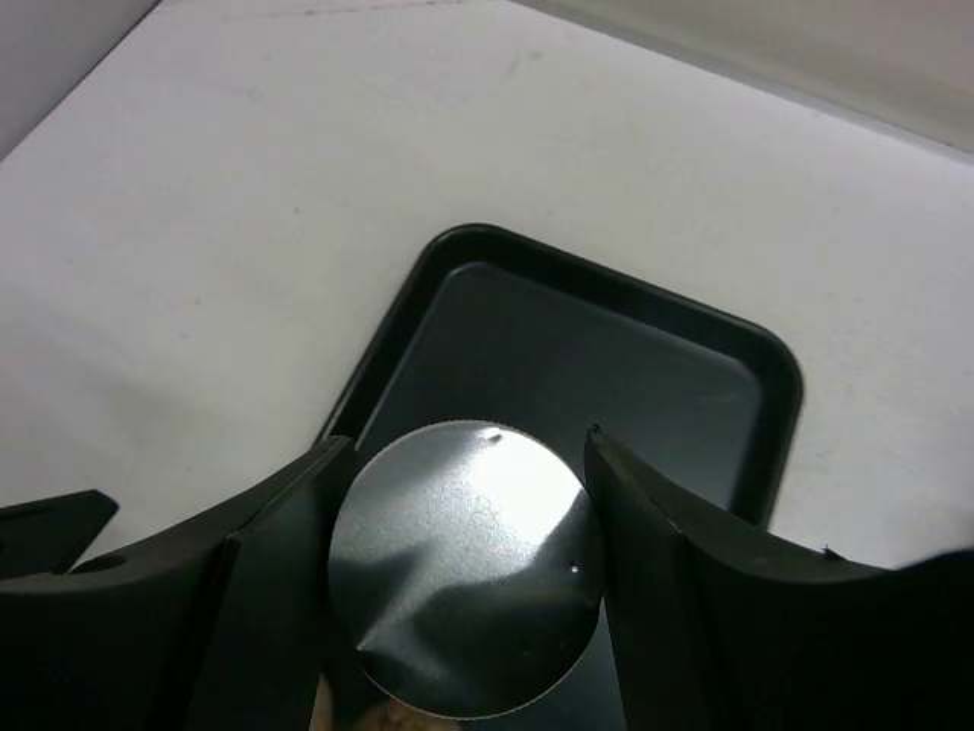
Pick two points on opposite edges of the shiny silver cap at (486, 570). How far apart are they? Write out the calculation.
Physical span ~ 5.1 cm
Edge pixels: (327, 570), (601, 570)
Span in pixels = 601 - 327 = 274 px
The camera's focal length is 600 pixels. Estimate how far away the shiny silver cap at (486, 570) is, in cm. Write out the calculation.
Depth = focal length * physical span / span in pixels = 600 * 5.1 / 274 = 11.2 cm
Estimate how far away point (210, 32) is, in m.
0.475
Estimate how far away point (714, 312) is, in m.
0.354
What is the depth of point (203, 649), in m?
0.072
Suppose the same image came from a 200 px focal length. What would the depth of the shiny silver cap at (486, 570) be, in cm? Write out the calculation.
Depth = focal length * physical span / span in pixels = 200 * 5.1 / 274 = 3.7 cm
